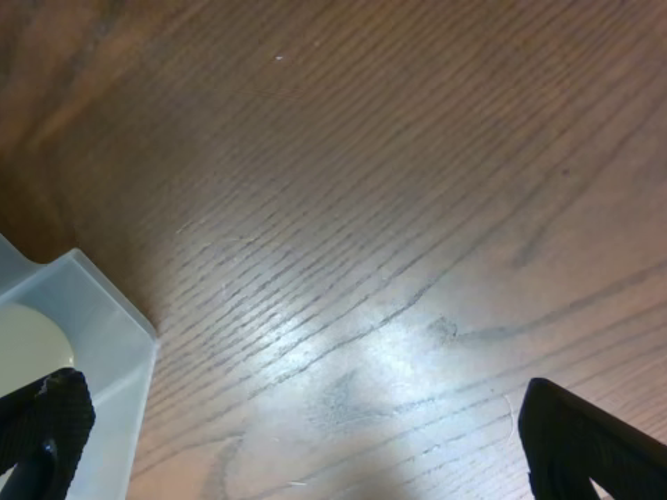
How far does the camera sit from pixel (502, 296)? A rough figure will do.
Approximately 24 centimetres

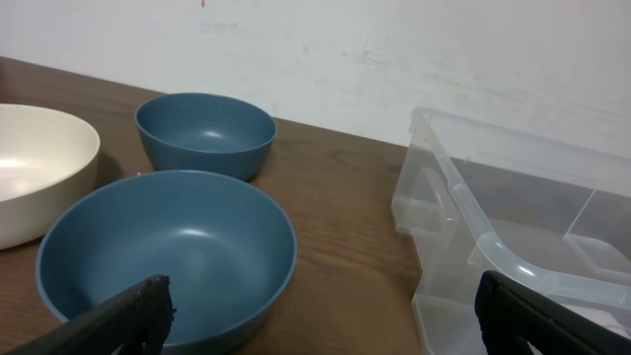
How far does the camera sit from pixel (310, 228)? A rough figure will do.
Approximately 36 centimetres

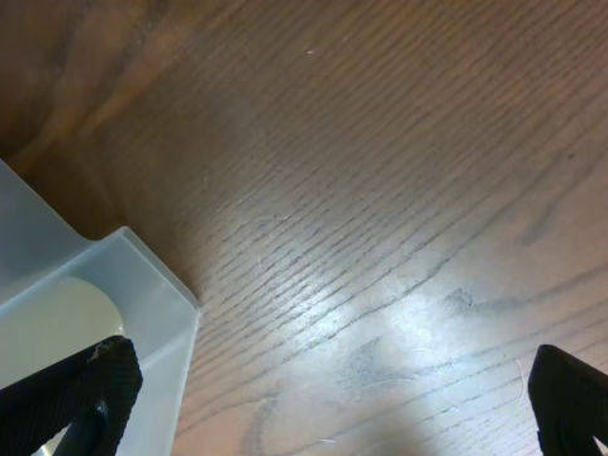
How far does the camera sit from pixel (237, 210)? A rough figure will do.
Approximately 21 centimetres

